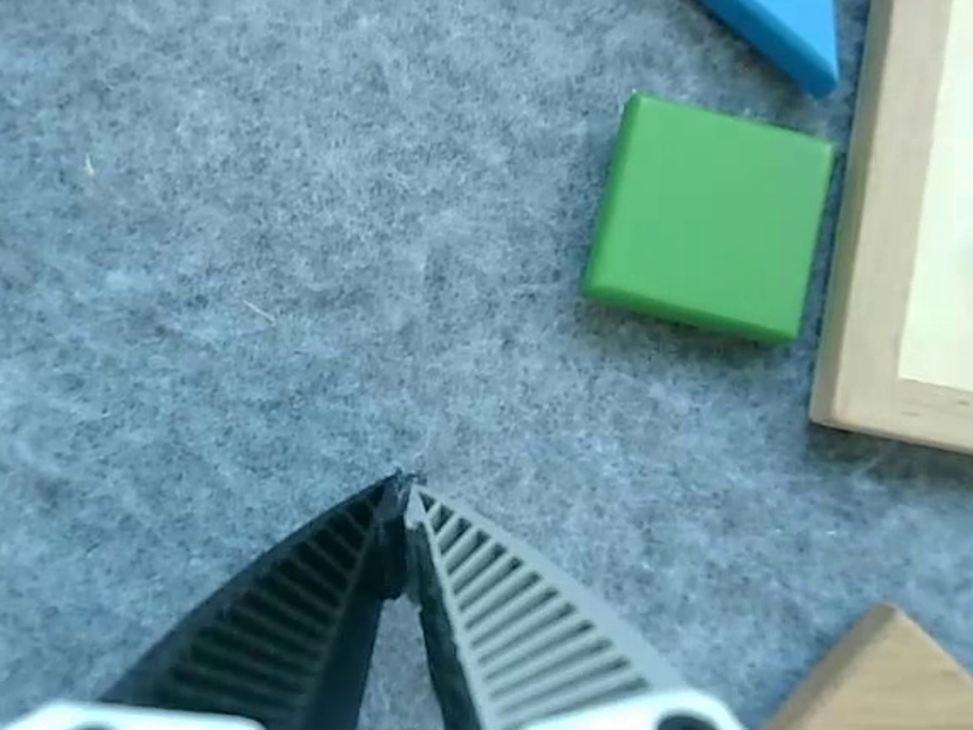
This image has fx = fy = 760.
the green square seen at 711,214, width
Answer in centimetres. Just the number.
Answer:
4
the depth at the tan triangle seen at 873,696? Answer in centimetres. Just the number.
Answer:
12
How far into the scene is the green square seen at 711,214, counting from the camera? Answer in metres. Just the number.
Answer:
0.13
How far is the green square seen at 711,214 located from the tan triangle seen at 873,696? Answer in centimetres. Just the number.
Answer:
8
